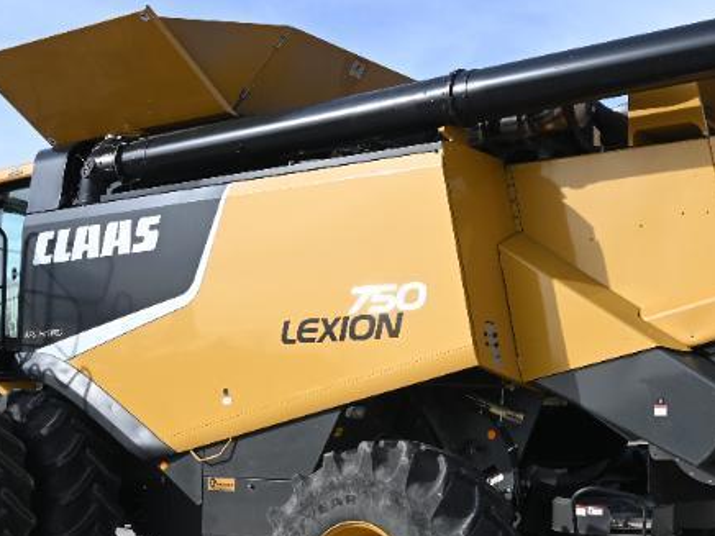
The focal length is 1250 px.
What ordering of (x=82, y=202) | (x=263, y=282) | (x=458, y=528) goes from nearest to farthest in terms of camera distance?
(x=458, y=528) → (x=263, y=282) → (x=82, y=202)

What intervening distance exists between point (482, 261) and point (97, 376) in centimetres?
260

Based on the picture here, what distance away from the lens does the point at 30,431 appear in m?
7.33

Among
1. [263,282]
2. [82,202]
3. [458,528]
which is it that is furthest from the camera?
[82,202]

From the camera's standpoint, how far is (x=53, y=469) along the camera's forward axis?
7.22 m

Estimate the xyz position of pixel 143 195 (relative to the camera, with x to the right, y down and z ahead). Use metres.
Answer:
(-1.21, -0.41, 7.43)

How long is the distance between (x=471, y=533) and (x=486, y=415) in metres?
0.94

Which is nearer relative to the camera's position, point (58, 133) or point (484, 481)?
point (484, 481)

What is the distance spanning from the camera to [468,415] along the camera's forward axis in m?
6.30

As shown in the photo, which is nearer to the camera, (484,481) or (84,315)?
(484,481)

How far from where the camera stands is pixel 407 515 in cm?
555

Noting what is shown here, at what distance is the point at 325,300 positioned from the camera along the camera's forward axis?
252 inches

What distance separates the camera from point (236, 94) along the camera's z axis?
25.0ft

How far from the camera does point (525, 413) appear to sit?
243 inches

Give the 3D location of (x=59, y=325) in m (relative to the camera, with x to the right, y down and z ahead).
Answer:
(-1.77, 0.35, 7.79)

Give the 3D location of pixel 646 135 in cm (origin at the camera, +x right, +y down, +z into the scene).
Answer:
(143, -66, 610)

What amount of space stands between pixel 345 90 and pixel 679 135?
2694mm

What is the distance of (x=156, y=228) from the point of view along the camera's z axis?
286 inches

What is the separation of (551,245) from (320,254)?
1.18m

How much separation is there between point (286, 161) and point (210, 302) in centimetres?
88

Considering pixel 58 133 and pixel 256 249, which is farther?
pixel 58 133

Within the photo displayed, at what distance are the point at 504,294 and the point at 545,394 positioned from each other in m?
0.54

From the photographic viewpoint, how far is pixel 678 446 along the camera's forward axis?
18.5ft
